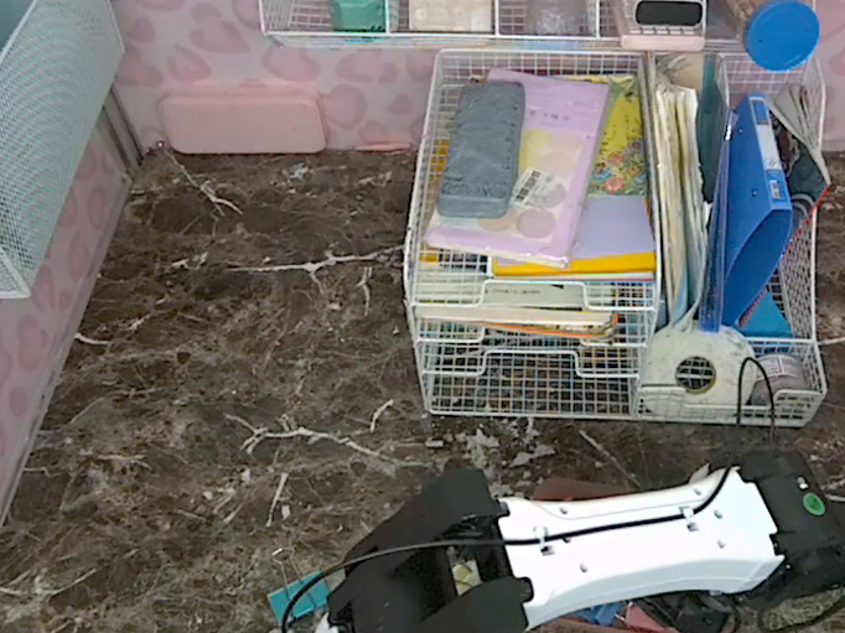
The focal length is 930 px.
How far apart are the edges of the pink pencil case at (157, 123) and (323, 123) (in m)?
0.216
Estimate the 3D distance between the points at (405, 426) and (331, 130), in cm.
45.5
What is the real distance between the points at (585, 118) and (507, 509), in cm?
51.4
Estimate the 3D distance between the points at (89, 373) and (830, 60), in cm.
95.4
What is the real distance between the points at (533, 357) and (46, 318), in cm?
57.4
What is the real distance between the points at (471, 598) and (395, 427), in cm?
51.3
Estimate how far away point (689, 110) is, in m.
0.850
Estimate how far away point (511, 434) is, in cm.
97.2
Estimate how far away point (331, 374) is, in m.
1.023
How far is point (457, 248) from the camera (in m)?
0.865
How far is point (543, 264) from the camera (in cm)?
84.1
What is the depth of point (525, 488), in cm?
92.8
